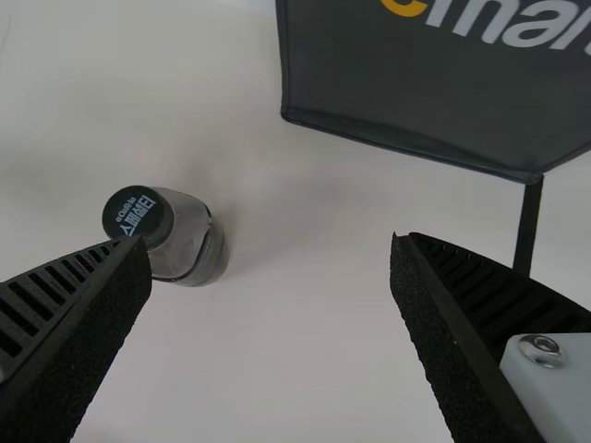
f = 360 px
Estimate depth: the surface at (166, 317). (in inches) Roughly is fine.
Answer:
Approx. 14 in.
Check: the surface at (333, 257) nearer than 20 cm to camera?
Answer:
No.
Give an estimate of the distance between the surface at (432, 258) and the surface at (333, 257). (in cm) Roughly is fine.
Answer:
Approx. 28 cm.
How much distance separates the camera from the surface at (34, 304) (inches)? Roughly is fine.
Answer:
Approx. 3 in.
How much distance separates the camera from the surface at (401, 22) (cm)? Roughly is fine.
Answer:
Approx. 24 cm.
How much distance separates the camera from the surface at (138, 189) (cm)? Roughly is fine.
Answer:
Approx. 22 cm.
